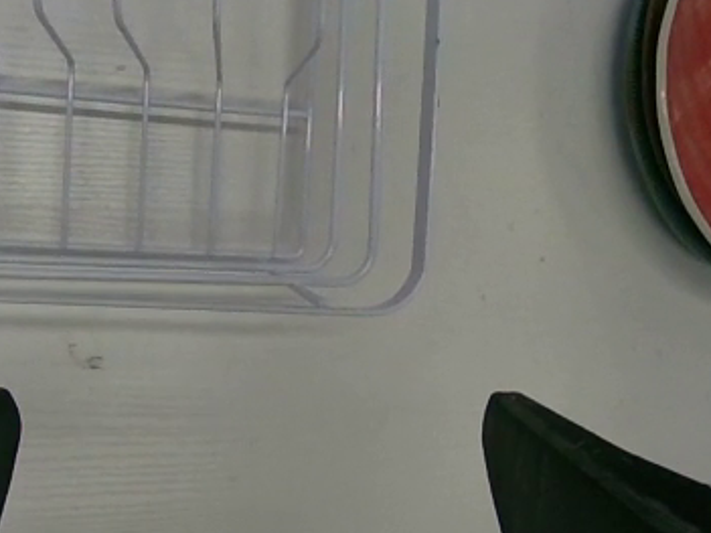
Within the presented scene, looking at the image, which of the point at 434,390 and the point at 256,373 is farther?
the point at 434,390

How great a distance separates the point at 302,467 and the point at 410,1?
0.756 feet

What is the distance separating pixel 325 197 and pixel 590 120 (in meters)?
0.152

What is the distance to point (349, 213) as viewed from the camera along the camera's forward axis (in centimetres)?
38.4

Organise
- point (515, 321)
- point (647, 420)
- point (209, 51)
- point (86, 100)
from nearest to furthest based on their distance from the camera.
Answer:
point (86, 100) < point (209, 51) < point (515, 321) < point (647, 420)

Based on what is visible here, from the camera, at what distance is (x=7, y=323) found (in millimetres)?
327

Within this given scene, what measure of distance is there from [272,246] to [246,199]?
25 mm

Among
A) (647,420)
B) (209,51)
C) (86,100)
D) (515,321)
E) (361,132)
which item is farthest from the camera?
(647,420)

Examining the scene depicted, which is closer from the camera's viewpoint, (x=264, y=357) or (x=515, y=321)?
(x=264, y=357)

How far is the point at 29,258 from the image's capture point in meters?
0.329

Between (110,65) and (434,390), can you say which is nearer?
(110,65)

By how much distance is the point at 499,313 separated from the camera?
1.358 feet

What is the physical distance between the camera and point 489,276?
16.19 inches

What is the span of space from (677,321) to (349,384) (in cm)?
19.5

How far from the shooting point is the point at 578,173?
1.407ft

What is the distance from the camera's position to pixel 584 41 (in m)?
0.428

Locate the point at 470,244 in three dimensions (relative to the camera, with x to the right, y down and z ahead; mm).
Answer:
(57, -11, 407)

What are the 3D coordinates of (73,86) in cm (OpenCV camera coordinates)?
(-12.1, -7.8, 33.5)

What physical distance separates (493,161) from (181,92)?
0.523ft

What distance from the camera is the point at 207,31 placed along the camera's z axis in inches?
14.03

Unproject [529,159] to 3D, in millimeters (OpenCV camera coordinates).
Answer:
(88, -54, 418)

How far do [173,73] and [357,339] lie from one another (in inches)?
5.91

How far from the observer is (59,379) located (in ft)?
1.099
